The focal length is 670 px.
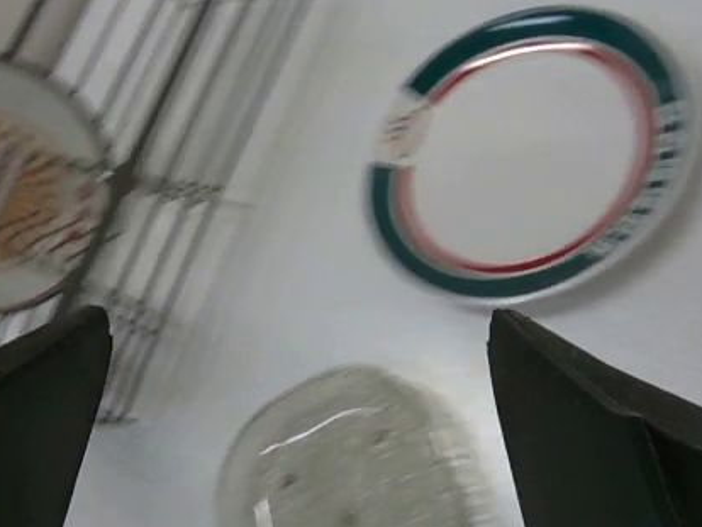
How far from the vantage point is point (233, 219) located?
1.576 ft

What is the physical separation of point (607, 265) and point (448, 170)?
0.115 meters

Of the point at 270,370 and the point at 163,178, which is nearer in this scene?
the point at 270,370

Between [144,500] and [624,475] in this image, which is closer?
[624,475]

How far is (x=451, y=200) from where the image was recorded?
15.13 inches

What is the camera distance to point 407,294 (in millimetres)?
378

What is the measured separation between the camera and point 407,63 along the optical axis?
17.46 inches

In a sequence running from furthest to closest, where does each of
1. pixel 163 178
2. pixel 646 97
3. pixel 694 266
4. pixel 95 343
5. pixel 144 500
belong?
pixel 163 178 > pixel 144 500 > pixel 646 97 > pixel 694 266 > pixel 95 343

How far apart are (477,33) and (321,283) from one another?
18.0cm

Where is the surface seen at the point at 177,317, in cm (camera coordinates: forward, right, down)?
(47.5, -12.5, 3.9)

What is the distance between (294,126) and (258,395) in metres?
0.196

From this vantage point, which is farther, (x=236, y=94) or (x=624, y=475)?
(x=236, y=94)

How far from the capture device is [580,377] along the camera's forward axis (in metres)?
0.102

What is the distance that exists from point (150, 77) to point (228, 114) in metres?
0.136

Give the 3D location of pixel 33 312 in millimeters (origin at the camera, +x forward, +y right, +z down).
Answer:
(570, -278, 43)

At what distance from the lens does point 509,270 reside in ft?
1.136

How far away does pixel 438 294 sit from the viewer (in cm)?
36.1

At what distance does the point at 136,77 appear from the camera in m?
0.628

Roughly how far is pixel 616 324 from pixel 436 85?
7.24 inches

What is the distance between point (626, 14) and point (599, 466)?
0.342m

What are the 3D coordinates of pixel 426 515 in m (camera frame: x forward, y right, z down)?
(0.326, 0.036, 0.121)

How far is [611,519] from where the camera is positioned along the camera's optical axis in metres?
0.088

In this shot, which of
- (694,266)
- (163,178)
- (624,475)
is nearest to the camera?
(624,475)
